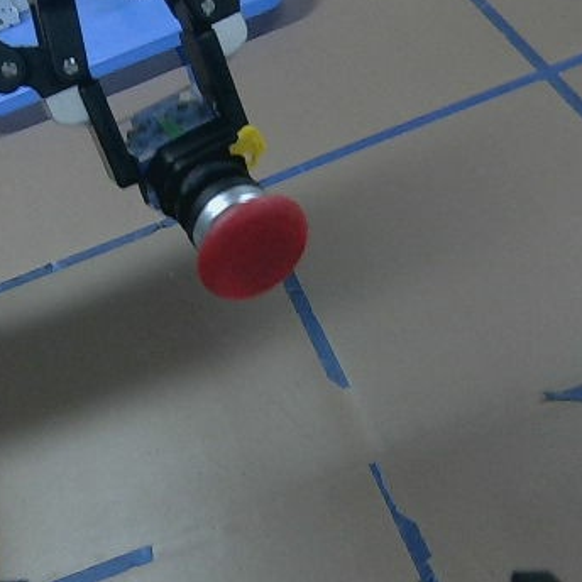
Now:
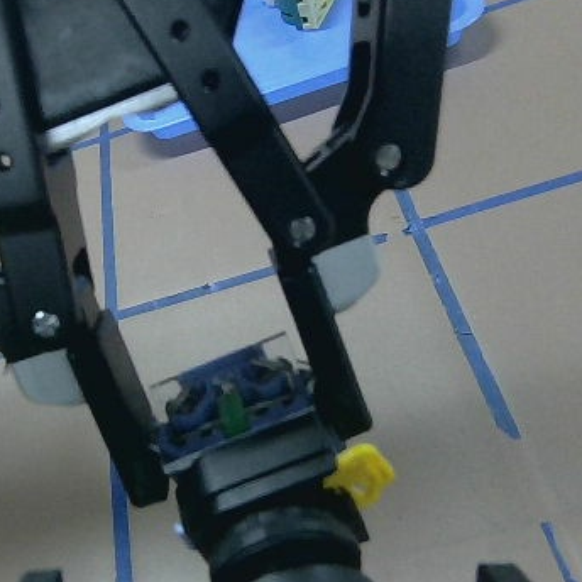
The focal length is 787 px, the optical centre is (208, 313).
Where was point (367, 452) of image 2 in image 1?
moved
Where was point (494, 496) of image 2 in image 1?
[326, 442]
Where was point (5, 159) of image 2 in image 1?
moved
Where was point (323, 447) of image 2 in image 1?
moved
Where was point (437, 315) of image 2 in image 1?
hidden
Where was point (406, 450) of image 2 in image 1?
[246, 408]
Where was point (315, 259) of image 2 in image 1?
moved
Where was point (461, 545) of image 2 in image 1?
[298, 491]
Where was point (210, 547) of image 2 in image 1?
moved
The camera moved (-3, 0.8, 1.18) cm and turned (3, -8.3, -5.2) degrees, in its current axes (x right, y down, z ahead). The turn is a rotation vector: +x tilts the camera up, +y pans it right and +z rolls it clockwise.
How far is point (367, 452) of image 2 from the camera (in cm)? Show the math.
Match in image 1: it moved, so can't triangulate
Estimated depth ~ 15.0 cm
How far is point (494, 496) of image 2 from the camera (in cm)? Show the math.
Match in image 1: (326, 442)
Lens distortion: small
With the camera's turn undone = (326, 442) rotated by (-3, 8.3, 5.2) degrees = (433, 506)
Disparity in x = 433 - 494 = -61 px
Pixels from centre = 433 - 208 = 225 px
Depth = (focal length * move right - pixels from centre * move ahead) / disparity = (787 * (-3) - 225 * 1.18) / (-61) = (-2361 - 265.5) / (-61) = -2626.5 / (-61) = 43.1 cm
